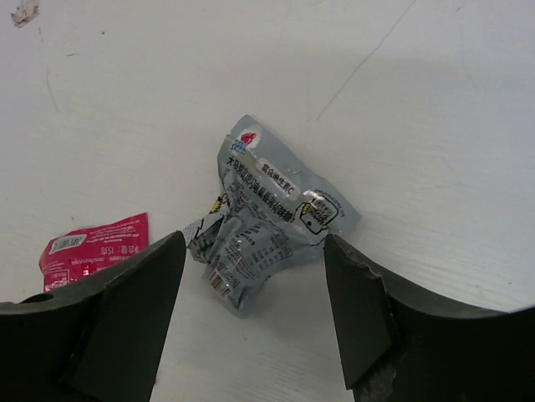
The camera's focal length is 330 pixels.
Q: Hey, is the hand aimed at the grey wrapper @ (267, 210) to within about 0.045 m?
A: yes
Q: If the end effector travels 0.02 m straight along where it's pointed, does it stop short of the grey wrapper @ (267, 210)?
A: yes
